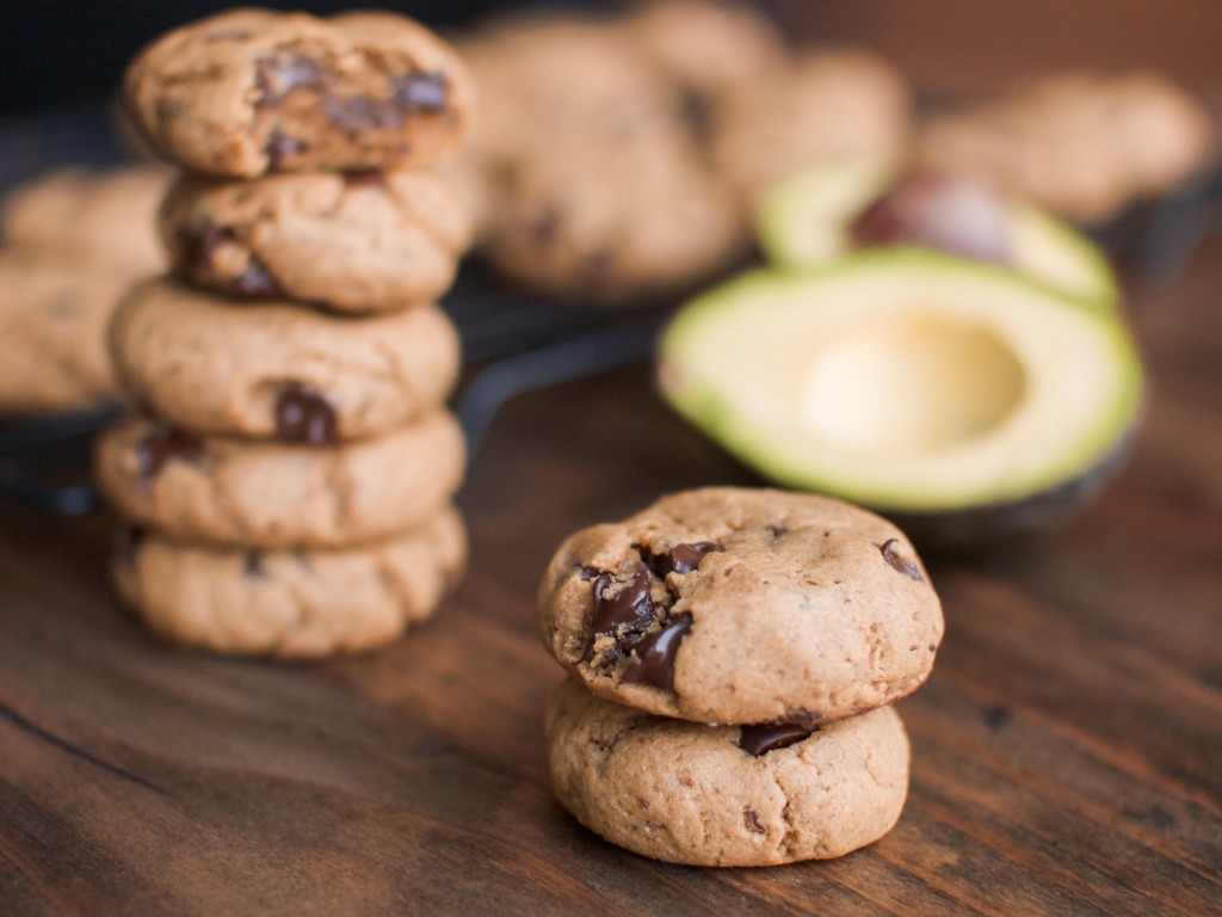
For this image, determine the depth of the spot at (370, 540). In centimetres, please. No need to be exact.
37 centimeters.
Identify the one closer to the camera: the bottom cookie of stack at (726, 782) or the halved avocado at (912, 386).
The bottom cookie of stack.
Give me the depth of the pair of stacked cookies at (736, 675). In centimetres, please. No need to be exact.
30 centimeters.
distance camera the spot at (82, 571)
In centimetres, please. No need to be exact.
39 centimeters.
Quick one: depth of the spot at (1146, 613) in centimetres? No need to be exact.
40 centimeters.
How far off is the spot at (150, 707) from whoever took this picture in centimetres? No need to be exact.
35 centimeters.
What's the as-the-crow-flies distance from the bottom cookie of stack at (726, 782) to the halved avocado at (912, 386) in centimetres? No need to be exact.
15 centimeters.
